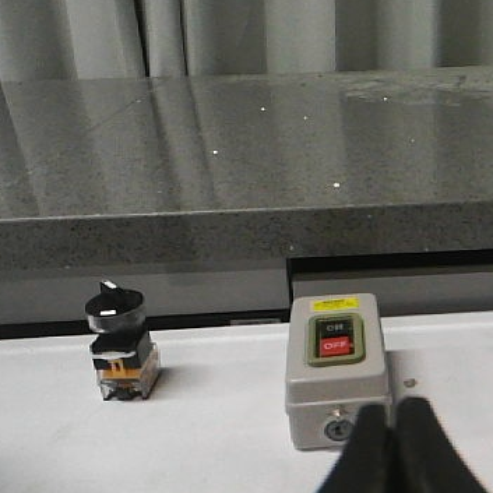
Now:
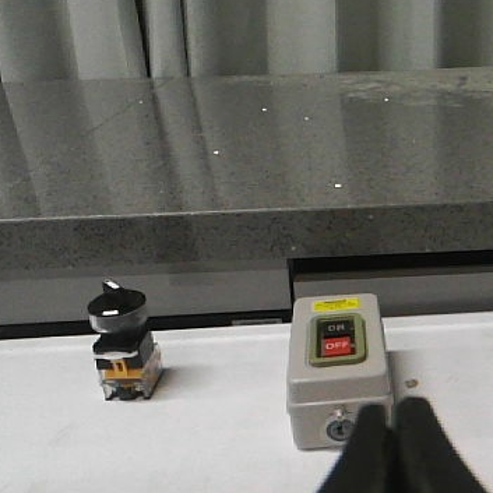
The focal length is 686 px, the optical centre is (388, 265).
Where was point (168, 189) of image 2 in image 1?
[166, 188]
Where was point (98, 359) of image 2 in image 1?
[96, 359]
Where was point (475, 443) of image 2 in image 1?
[474, 443]
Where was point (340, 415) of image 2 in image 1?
[338, 415]
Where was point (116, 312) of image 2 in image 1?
[114, 311]
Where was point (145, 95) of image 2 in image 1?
[144, 95]
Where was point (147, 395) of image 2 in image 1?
[145, 396]
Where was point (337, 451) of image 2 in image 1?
[336, 452]
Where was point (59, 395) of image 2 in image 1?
[57, 395]
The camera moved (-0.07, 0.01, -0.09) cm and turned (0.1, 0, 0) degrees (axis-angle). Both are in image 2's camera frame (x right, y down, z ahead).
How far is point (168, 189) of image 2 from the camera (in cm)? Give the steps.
Match in image 1: (166, 188)
Lens distortion: small
Corrected for the turn = (166, 188) rotated by (-0.1, 0, 0) degrees = (166, 189)
Shift in x = 166 - 168 = -2 px, too small to triangulate
Depth ~ 54.4 cm
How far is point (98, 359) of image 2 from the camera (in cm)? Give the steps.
Match in image 1: (96, 359)
Lens distortion: small
Corrected for the turn = (96, 359) rotated by (-0.1, 0, 0) degrees = (96, 360)
Shift in x = 96 - 98 = -2 px, too small to triangulate
Depth ~ 43.5 cm
